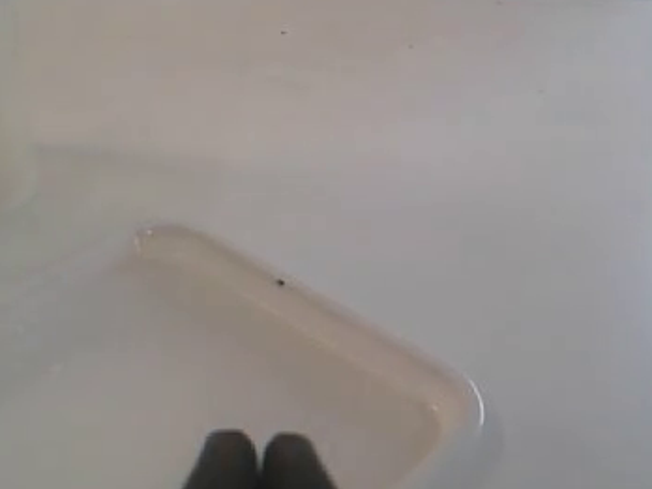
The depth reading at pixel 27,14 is 61.6 cm.
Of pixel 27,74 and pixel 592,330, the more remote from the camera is pixel 27,74.
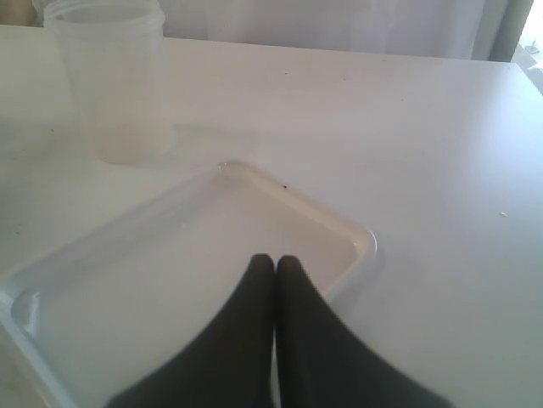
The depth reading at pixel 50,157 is 40.9 cm.
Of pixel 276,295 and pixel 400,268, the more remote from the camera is pixel 400,268.
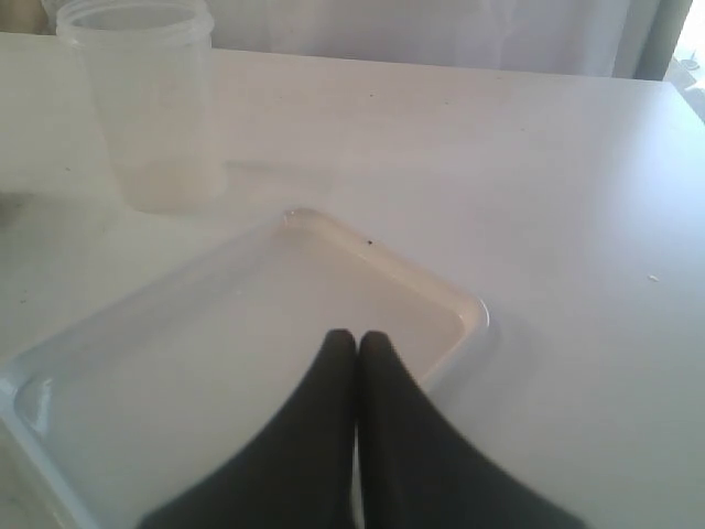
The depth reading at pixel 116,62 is 30.2 cm.
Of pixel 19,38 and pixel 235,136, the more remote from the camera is pixel 19,38.
